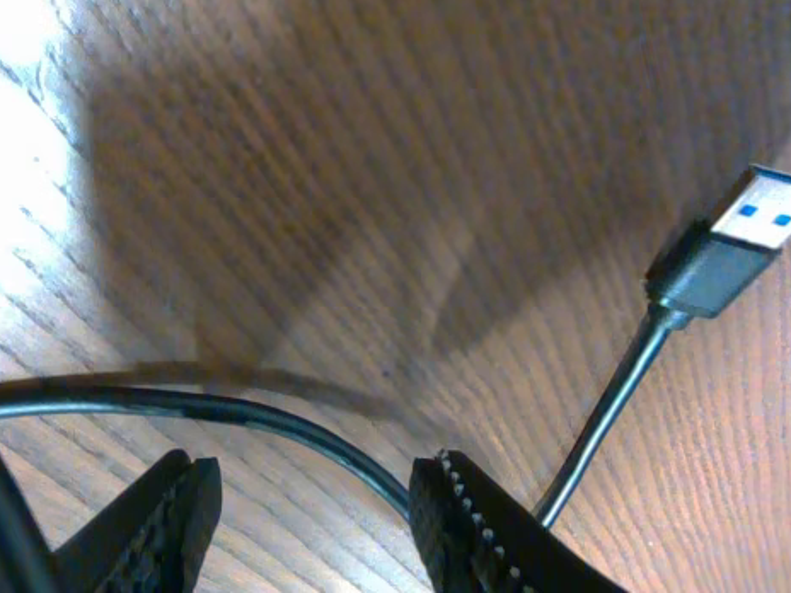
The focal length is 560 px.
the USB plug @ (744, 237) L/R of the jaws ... right
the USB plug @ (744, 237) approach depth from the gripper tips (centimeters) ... 3.0
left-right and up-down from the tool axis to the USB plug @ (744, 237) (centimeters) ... right: 8.4, up: 3.4
